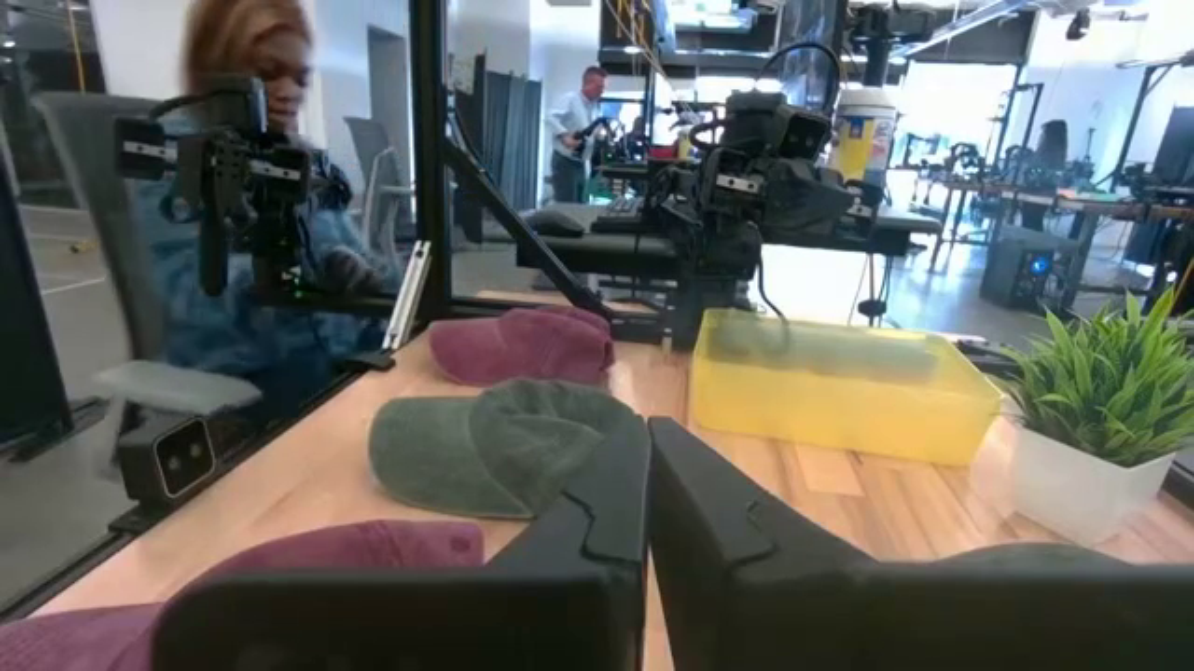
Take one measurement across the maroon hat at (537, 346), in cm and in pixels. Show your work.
Real size ≈ 18.9 cm
Opposite edges: (432, 348), (611, 345)
Size in pixels = √((611 - 432)² + (348 - 345)²) = 179 px
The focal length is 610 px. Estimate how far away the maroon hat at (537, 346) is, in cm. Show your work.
Distance = focal length · real size / size in pixels = 610 · 18.9 / 179 = 64.4 cm
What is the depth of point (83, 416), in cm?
218.5
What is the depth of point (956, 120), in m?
4.19
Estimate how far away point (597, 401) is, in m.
0.47
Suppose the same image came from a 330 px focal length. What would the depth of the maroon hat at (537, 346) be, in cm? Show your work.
Distance = focal length · real size / size in pixels = 330 · 18.9 / 179 = 34.8 cm
